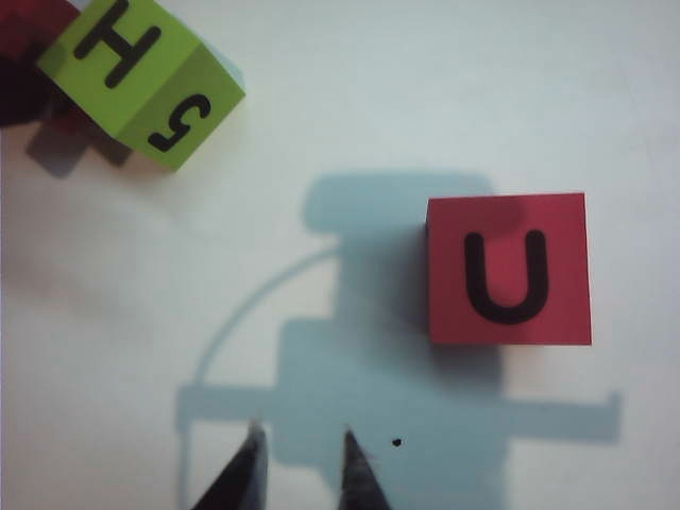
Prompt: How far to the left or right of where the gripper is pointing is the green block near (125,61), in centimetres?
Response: left 8.0 centimetres

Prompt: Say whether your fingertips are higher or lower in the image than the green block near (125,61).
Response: lower

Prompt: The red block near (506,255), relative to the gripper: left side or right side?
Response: right

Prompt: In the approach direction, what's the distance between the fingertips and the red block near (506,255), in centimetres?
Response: about 7.7 centimetres

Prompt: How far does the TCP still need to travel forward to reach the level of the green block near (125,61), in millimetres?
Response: about 137 millimetres

